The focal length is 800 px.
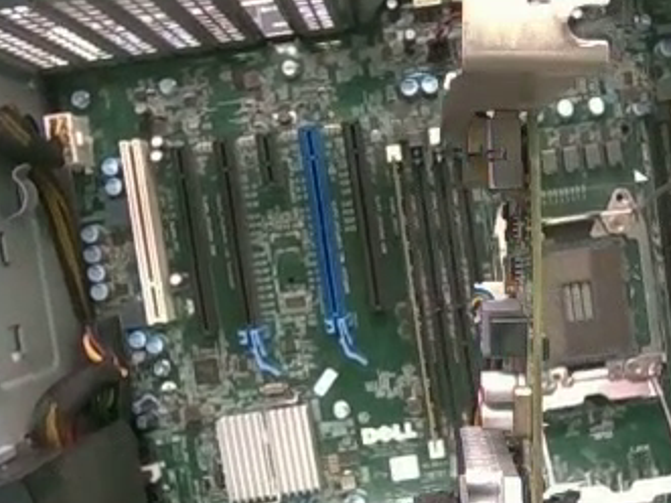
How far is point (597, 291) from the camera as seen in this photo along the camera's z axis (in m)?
0.371

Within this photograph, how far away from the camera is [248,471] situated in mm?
387

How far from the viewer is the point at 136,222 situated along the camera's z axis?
0.384m

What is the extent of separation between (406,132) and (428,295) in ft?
0.255

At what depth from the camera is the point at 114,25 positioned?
336mm

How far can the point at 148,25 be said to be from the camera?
1.120ft

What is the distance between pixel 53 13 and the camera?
1.031ft

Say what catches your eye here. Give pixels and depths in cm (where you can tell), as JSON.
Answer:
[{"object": "motherboard", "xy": [315, 284], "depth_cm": 38.7}, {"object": "gpu", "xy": [505, 390]}, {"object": "processor socket", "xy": [588, 299], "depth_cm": 37.1}]

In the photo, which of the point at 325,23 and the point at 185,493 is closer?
the point at 325,23

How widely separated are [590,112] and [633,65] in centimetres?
3.1

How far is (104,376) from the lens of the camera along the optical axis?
1.124 feet

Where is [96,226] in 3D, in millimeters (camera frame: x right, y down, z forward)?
(-111, -12, 397)

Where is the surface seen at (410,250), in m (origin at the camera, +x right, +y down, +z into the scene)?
(0.036, 0.000, 0.380)

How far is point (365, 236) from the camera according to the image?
0.379 meters

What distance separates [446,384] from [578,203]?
4.22 inches

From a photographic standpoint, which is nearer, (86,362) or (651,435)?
(651,435)
